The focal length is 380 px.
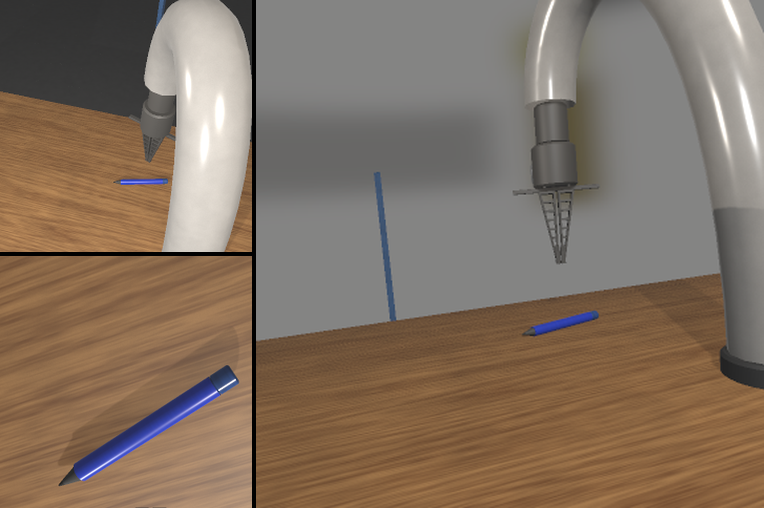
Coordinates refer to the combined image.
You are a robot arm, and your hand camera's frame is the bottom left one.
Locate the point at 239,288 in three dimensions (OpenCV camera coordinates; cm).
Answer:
(6.8, -5.6, 22.3)

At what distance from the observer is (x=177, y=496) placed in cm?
28.1

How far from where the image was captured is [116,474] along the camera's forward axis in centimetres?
27.7

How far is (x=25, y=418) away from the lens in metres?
0.266

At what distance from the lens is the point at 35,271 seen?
23.0cm

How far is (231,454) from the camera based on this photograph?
0.264 m

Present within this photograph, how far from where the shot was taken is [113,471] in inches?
10.87

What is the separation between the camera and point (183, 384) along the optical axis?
0.248m

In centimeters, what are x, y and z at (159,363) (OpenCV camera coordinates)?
(2.1, -1.2, 24.4)

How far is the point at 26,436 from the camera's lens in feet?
0.888

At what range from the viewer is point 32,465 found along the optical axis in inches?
10.99

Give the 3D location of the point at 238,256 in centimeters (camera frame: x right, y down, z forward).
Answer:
(6.5, -7.3, 21.7)
